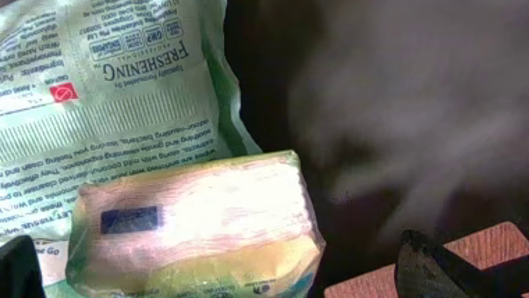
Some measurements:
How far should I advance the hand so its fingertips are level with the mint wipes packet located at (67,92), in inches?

0.9in forward.

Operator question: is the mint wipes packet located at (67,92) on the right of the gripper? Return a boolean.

false

